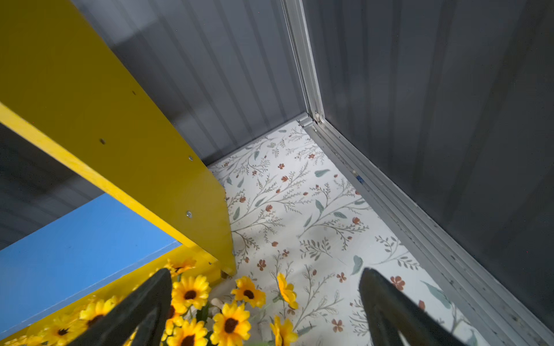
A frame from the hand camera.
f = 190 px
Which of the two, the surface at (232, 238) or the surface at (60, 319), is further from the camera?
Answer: The surface at (232, 238)
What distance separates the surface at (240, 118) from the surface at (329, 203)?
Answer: 341mm
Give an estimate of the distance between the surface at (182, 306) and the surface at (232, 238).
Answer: 206mm
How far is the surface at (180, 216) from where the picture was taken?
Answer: 256mm
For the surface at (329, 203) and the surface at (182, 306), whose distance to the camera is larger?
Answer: The surface at (329, 203)
